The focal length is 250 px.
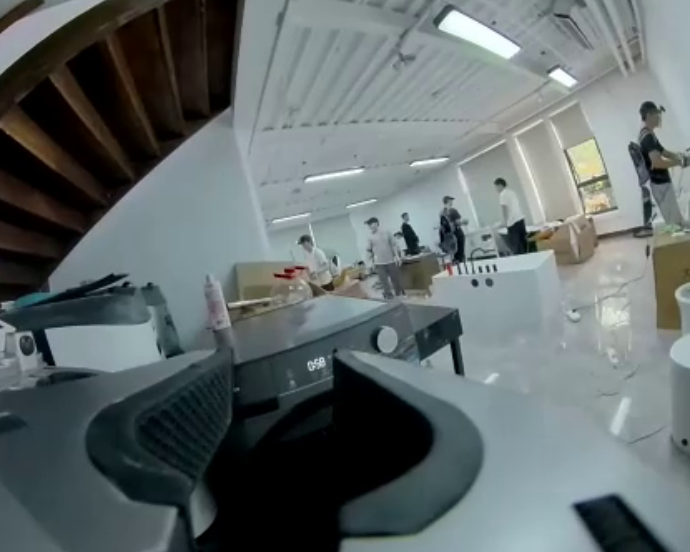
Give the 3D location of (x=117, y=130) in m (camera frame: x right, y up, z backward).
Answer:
(-1.385, 0.876, -0.971)

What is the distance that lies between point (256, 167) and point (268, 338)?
11.583ft

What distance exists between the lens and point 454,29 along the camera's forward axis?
1291 mm

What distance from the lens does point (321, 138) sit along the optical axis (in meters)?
3.111

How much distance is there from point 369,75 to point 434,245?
3.931 m

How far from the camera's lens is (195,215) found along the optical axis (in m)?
1.679

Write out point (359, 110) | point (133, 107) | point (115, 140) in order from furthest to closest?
point (359, 110) > point (115, 140) > point (133, 107)

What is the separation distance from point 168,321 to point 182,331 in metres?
0.384

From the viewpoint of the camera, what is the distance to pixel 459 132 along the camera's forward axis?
438.8cm

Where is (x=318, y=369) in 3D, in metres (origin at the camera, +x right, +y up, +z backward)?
(-0.054, -0.215, -0.573)

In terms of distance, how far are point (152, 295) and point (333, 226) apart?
17.303ft

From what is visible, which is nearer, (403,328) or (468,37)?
(403,328)

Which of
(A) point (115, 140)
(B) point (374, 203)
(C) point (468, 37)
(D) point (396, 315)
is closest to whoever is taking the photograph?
(D) point (396, 315)

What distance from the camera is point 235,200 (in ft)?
6.105

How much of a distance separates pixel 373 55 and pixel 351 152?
2.219 m

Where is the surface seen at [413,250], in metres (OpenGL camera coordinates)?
(1.455, 0.521, -5.452)

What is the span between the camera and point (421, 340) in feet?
4.080

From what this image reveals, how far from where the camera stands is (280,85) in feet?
6.109

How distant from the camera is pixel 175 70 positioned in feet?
3.331

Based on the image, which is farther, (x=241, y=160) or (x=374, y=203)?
(x=374, y=203)

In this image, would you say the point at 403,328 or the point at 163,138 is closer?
the point at 403,328

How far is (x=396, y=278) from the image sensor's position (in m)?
5.257

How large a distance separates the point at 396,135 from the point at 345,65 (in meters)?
2.146
